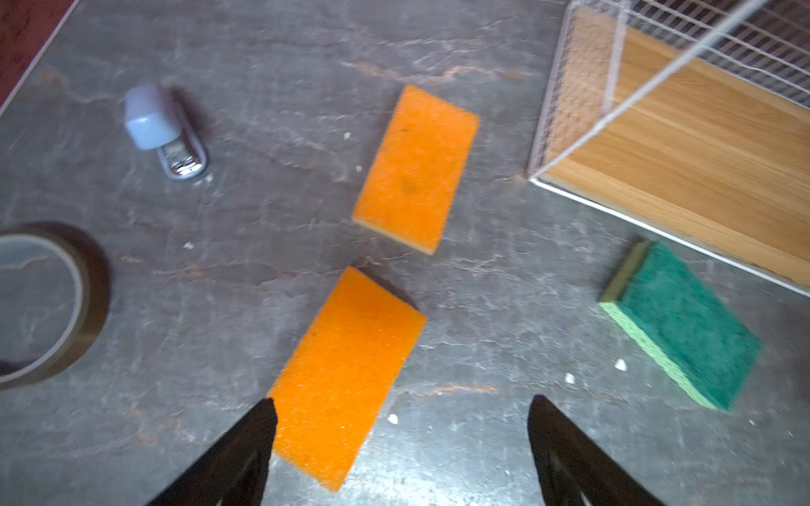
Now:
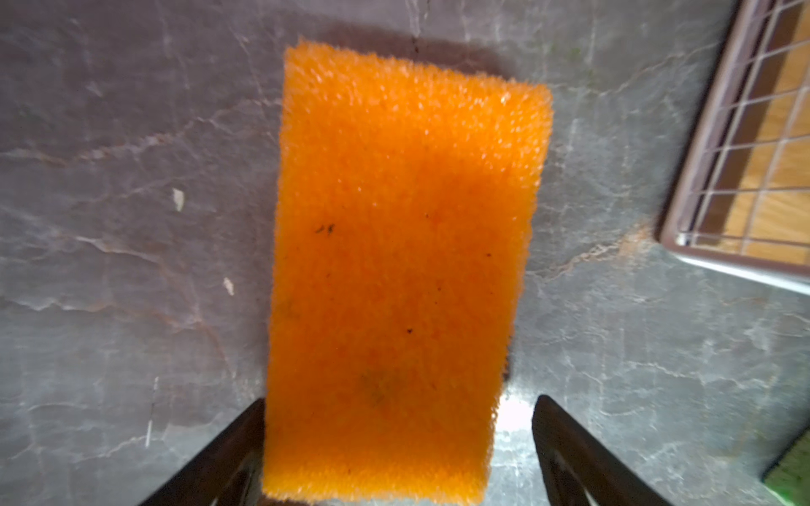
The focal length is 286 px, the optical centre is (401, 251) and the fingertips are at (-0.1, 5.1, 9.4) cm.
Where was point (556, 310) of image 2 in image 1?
[488, 199]
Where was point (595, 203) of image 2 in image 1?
[500, 161]
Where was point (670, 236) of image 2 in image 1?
[531, 174]
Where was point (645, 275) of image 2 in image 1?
[524, 191]
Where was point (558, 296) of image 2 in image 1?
[488, 194]
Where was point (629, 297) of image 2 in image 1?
[519, 199]
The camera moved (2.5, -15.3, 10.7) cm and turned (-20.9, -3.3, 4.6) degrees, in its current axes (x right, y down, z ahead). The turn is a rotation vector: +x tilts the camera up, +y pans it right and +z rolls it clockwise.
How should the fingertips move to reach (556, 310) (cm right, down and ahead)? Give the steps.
In image 1: (488, 199)
Lens distortion: small
Without the rotation = (488, 199) rotated by (20.9, 3.3, -4.6) degrees = (512, 66)
Parallax in y = 66 - 310 = -244 px
Pixels from centre = 66 - 251 = -185 px
Depth = (focal length × move down - pixels from centre × move ahead) / parallax = (286 × (-15.3) - (-185) × 10.7) / (-244) = (-4375.8 - (-1979.5)) / (-244) = -2396.3 / (-244) = 9.8 cm
Right of the camera = (x - centre x) × depth / focal length = (556 - 401) × 9.8 / 286 = 5.3 cm
Down from the camera = (y - centre y) × depth / focal length = (310 - 251) × 9.8 / 286 = 2.0 cm
From the fingertips = (right, down, depth) - fingertips = (5.3, 2.0, 9.8) - (-0.1, 5.1, 9.4) = (5.4, -3.1, 0.4) cm
Is that point where the fingertips would close? no
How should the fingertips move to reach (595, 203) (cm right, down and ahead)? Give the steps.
In image 1: (500, 161)
Lens distortion: small
Without the rotation = (500, 161) rotated by (20.9, 3.3, -4.6) degrees = (530, 9)
Parallax in y = 9 - 203 = -194 px
Pixels from centre = 9 - 251 = -242 px
Depth = (focal length × move down - pixels from centre × move ahead) / parallax = (286 × (-15.3) - (-242) × 10.7) / (-194) = (-4375.8 - (-2589.4)) / (-194) = -1786.4 / (-194) = 9.2 cm
Right of the camera ≈ 6.3 cm
Down from the camera ≈ -1.4 cm
From the fingertips = (right, down, depth) - fingertips = (6.3, -1.4, 9.2) - (-0.1, 5.1, 9.4) = (6.4, -6.5, -0.2) cm
Is that point where the fingertips would close? no
